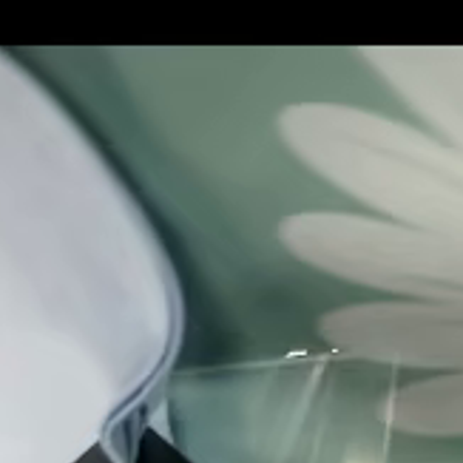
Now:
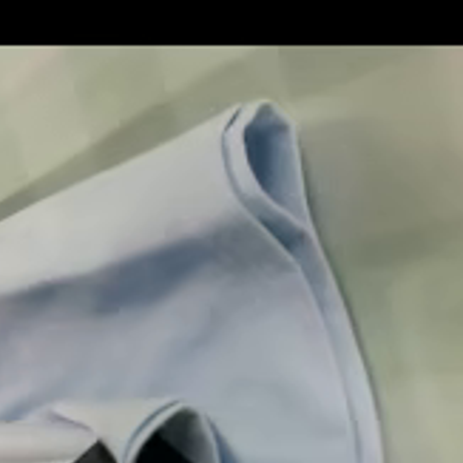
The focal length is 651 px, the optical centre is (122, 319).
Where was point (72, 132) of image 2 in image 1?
out of view
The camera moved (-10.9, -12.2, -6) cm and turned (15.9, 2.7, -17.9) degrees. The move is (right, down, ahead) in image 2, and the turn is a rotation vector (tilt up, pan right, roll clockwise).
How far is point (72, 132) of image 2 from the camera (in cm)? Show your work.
In image 1: out of view, so can't triangulate
Estimated depth ~ 25.1 cm
